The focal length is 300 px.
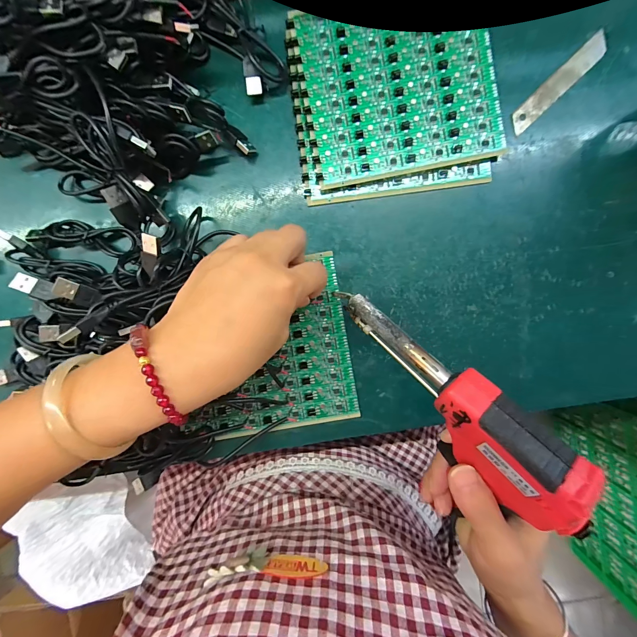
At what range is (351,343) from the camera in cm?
26.0

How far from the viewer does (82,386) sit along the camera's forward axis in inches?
6.34

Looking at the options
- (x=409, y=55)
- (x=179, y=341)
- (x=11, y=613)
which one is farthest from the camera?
(x=11, y=613)

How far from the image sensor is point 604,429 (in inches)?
31.69

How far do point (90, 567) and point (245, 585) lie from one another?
0.485m

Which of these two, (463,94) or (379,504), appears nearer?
(463,94)

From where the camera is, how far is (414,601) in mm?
183

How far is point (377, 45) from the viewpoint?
0.242 metres

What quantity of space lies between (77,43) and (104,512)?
596 millimetres

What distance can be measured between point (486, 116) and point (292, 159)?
0.160 metres

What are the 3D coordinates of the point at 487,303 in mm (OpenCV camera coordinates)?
(144, -13, 259)

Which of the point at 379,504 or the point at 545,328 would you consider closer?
the point at 545,328

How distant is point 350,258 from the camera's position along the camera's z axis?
25.8 centimetres

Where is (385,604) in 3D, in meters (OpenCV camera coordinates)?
(0.040, 0.170, 0.180)

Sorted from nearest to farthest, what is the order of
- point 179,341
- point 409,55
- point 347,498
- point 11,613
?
1. point 179,341
2. point 409,55
3. point 347,498
4. point 11,613

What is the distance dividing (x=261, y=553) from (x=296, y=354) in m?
0.141

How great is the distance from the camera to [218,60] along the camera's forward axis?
255mm

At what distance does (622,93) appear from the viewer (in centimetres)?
25.0

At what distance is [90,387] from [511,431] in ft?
0.734

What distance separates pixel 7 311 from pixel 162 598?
25.9 cm

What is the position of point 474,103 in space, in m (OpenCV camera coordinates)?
(0.125, -0.173, 0.244)

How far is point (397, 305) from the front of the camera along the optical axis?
259 millimetres

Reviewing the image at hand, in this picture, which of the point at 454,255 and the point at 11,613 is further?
the point at 11,613
